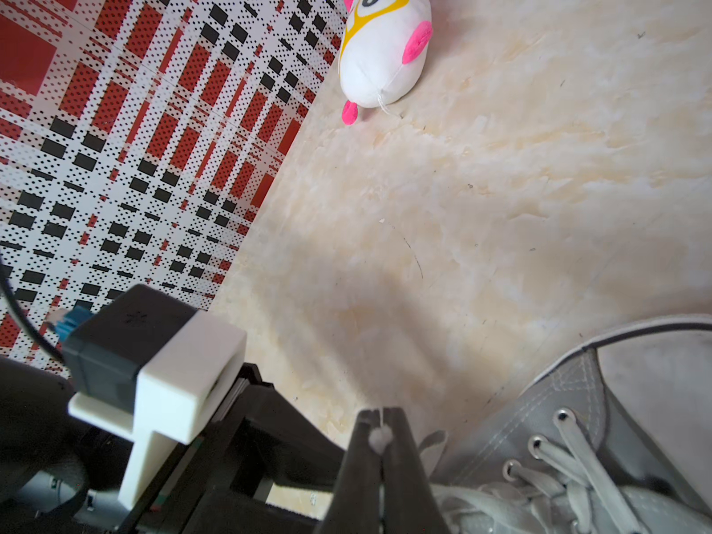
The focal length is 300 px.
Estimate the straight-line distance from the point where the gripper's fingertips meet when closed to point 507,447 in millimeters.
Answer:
83

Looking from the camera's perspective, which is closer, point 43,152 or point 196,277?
point 43,152

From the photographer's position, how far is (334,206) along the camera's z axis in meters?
0.389

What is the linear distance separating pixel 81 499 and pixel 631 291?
304 mm

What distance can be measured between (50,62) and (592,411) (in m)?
0.664

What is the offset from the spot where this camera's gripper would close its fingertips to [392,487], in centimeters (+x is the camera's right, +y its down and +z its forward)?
(0.1, -0.3, -2.8)

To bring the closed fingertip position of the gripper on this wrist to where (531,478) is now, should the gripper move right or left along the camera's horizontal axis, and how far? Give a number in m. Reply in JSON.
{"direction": "right", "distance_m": 0.068}

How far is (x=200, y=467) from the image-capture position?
0.475ft

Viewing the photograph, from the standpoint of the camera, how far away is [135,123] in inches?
19.29

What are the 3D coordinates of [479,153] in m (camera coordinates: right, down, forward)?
(0.108, -0.093, 0.252)

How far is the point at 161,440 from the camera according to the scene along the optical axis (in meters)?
0.124

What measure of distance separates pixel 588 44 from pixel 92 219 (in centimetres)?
66.9

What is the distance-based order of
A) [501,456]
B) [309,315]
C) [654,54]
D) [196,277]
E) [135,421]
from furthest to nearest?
[196,277] > [309,315] > [654,54] > [501,456] > [135,421]

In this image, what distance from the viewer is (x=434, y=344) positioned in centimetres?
23.0

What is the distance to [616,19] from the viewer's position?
200 mm

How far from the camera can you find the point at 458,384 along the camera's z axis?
20.7 cm

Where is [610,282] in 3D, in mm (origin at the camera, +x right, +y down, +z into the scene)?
(146, 8, 161)

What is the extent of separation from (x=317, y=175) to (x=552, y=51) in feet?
1.017

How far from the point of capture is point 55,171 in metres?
0.465

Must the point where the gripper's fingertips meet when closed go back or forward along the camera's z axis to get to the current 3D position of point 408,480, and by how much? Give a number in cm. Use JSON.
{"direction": "back", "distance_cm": 2.8}

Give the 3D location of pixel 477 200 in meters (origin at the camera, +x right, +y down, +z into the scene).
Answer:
(0.101, -0.051, 0.239)

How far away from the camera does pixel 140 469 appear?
0.122 meters

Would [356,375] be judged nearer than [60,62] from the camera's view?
Yes

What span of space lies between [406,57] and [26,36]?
1.589 ft

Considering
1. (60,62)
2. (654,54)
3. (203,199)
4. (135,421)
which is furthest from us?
(203,199)

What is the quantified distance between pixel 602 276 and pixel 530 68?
17.8 centimetres
